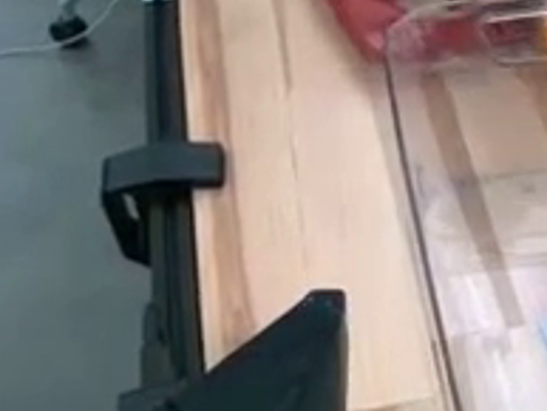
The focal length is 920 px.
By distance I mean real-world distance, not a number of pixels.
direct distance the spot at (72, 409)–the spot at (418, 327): 107.4 cm
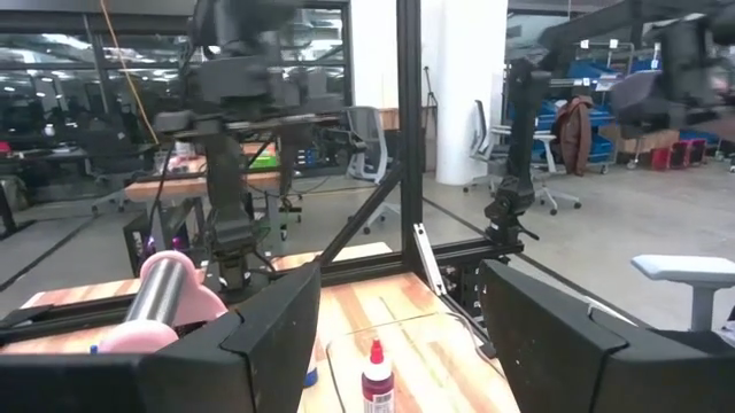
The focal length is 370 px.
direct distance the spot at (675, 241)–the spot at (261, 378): 355.6 cm
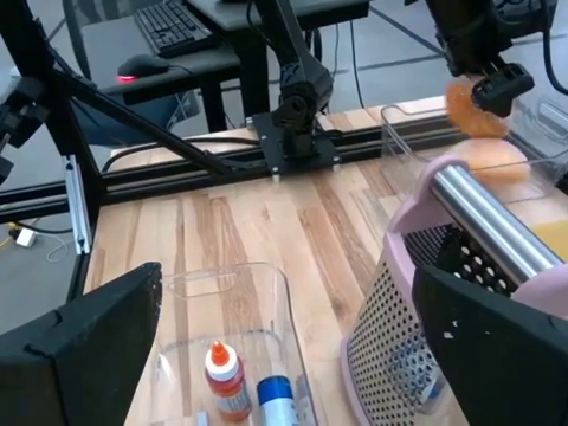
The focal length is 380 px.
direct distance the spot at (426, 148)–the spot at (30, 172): 243.0 cm
